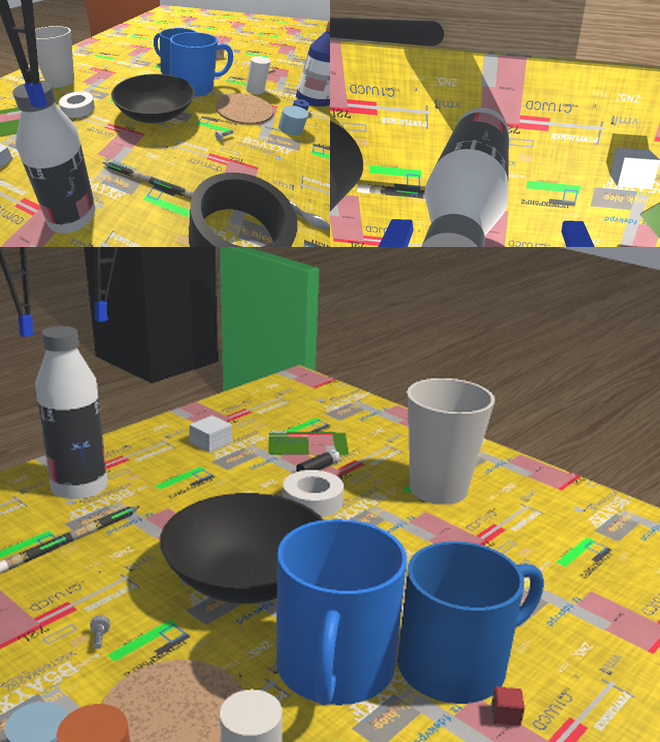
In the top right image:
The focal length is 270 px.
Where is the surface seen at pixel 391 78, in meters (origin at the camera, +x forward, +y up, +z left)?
(0.259, 0.043, 0.100)

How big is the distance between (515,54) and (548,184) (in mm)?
142

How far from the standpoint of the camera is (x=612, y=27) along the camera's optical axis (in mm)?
993

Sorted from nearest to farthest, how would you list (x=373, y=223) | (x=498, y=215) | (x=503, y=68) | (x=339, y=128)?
(x=498, y=215) → (x=503, y=68) → (x=339, y=128) → (x=373, y=223)

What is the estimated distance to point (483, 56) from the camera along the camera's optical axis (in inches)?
9.73

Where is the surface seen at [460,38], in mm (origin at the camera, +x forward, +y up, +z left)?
(1035, 326, 134)

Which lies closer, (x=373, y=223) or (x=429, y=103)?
(x=429, y=103)

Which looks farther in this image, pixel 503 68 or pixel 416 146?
pixel 416 146

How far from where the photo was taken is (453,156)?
0.171 metres

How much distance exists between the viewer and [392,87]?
262mm

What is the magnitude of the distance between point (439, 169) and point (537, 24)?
37.31 inches

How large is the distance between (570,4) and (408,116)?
35.24 inches

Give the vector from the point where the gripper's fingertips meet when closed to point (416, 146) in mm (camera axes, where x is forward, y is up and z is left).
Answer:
(158, 23, 79)

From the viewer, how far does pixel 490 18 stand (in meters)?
1.004

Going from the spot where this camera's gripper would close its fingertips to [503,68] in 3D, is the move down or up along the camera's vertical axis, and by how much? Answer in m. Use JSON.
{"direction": "up", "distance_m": 0.099}

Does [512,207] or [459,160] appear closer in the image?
[459,160]

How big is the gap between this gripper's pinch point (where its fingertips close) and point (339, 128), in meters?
0.222

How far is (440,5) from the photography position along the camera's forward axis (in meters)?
0.997

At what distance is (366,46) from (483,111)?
4.85 inches

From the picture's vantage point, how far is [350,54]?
25.3 cm

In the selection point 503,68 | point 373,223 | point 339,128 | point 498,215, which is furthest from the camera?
point 373,223

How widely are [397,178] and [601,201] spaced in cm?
22.5

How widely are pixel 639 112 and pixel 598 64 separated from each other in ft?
0.204

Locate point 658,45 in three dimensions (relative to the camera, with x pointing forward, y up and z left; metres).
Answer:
(1.007, 0.290, -0.610)

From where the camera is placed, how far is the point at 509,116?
26.6 cm

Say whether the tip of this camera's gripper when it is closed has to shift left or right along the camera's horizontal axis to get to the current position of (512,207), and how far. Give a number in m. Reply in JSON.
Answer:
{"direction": "right", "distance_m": 0.023}

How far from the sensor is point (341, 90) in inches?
10.47
